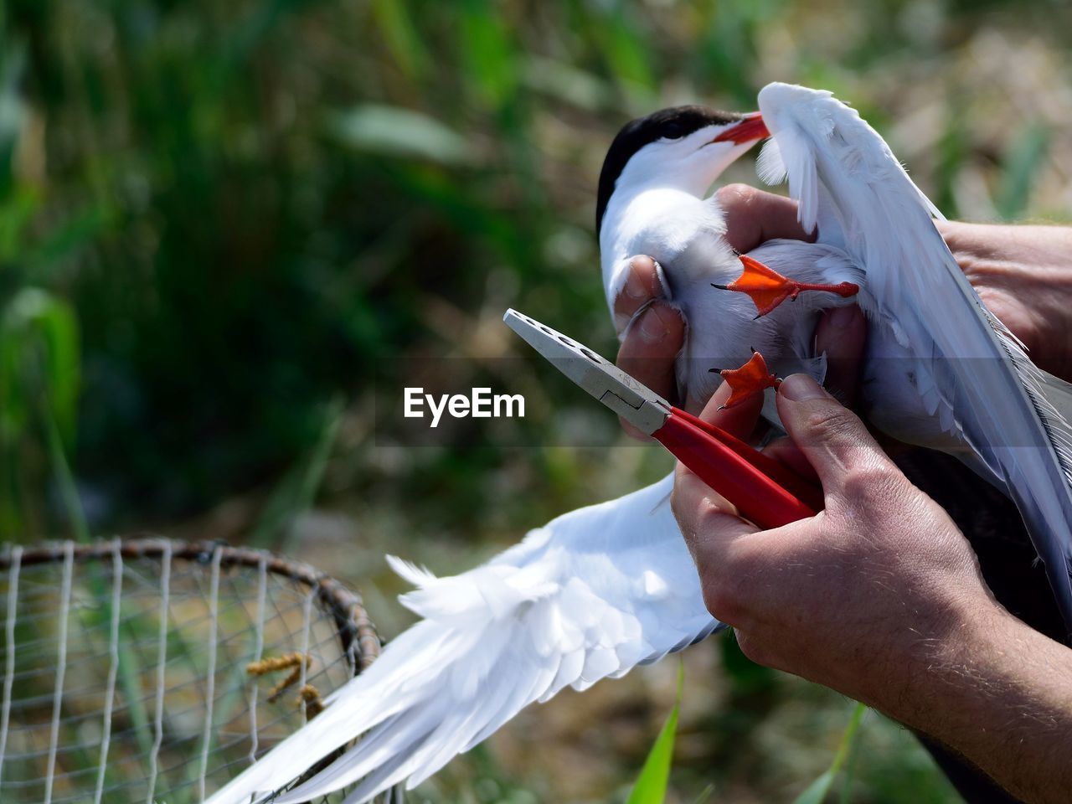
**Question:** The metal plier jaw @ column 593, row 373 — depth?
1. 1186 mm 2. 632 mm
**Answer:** 2

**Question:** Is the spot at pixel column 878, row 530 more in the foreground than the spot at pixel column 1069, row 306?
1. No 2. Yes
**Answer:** 2

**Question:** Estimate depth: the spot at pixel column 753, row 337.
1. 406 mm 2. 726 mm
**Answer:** 2

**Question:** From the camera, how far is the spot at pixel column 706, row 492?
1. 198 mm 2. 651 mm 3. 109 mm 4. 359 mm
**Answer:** 2

